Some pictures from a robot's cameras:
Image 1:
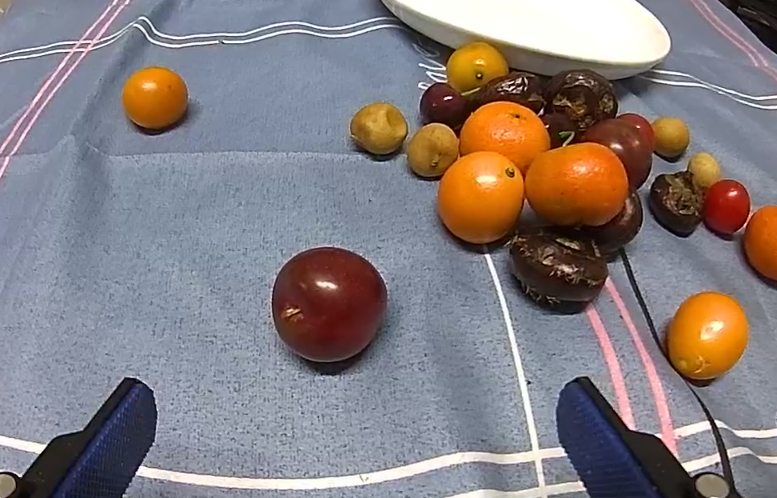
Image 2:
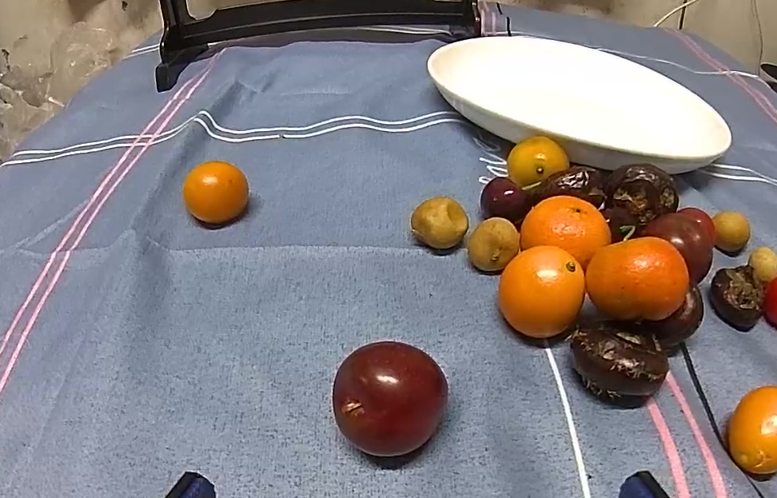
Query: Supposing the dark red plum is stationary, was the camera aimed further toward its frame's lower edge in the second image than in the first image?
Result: no
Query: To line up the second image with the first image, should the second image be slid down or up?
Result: up
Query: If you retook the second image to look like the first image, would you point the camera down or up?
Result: down
